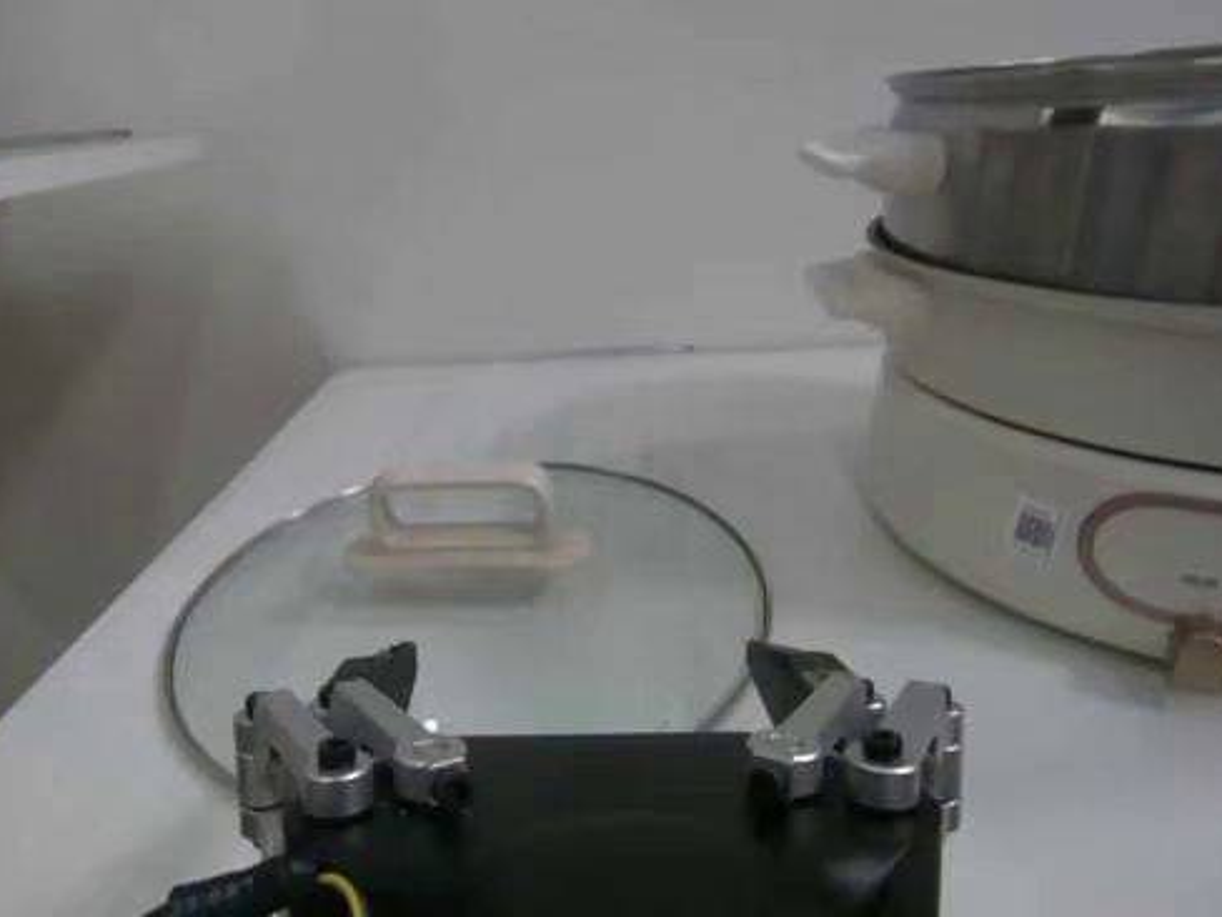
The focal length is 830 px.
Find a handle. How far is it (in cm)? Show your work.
Location: (892, 159)
Opposite edges: (802, 149), (946, 168)
Size in the image = √((946 - 802)² + (168 - 149)²) = 145 px
Real size ≈ 6.2 cm
Depth = focal length × real size / size in the image = 830 × 6.2 / 145 = 35.5 cm
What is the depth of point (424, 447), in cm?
57.6
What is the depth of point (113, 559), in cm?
83.1
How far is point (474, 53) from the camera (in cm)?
63.8
